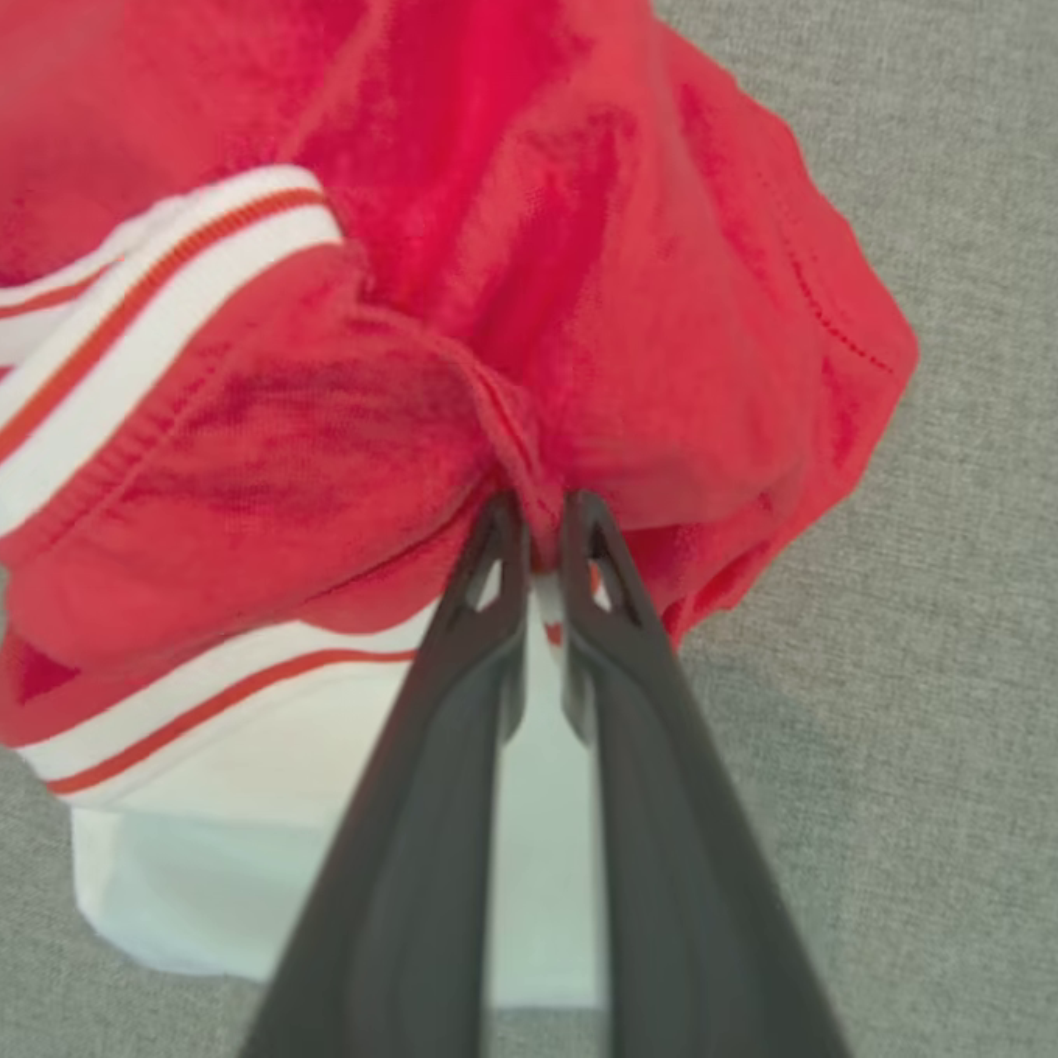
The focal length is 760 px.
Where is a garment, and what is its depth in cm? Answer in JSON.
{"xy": [297, 238], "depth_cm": 10.6}
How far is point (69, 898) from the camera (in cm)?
17.0
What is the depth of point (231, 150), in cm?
11.4
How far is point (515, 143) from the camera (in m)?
0.107
